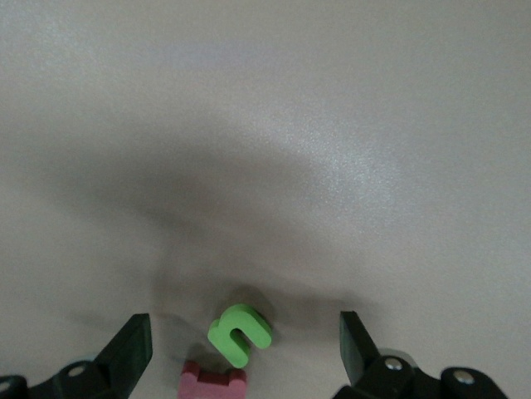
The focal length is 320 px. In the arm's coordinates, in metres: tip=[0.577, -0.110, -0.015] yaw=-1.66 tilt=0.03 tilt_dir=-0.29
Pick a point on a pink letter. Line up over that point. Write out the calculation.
Pink letter: pixel (214, 384)
Going straight down, the gripper lands at: (246, 317)
Error right in the image ≈ -0.014 m
Error up in the image ≈ -0.024 m
Image right, in the arm's axes = (cos(yaw), sin(yaw)) = (cos(-1.66), sin(-1.66)) = (-0.089, -0.996)
Image up, in the arm's axes = (-sin(yaw), cos(yaw)) = (0.996, -0.089)
Move = error right × image right + error up × image up = -0.014 × (-0.089, -0.996) + (-0.024) × (0.996, -0.089) = (-0.023, 0.016) m
New position = tip + move = (0.577, -0.110) + (-0.023, 0.016) = (0.554, -0.094) m
Length of the move = √((-0.023)² + 0.016²) = 0.028 m
Already lined up (within 0.02 m)? 0.028 ≥ 0.02, so no
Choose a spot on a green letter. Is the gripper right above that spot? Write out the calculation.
Green letter: pixel (239, 334)
Going straight down, the gripper lands at: (246, 317)
Error right in the image ≈ -0.003 m
Error up in the image ≈ -0.002 m
Image right, in the arm's axes = (cos(yaw), sin(yaw)) = (cos(-1.66), sin(-1.66)) = (-0.089, -0.996)
Image up, in the arm's axes = (-sin(yaw), cos(yaw)) = (0.996, -0.089)
Move = error right × image right + error up × image up = -0.003 × (-0.089, -0.996) + (-0.002) × (0.996, -0.089) = (-0.002, 0.003) m
New position = tip + move = (0.577, -0.110) + (-0.002, 0.003) = (0.575, -0.107) m
Length of the move = √((-0.002)² + 0.003²) = 0.004 m
Lined up (within 0.02 m)? 0.004 < 0.02, so yes
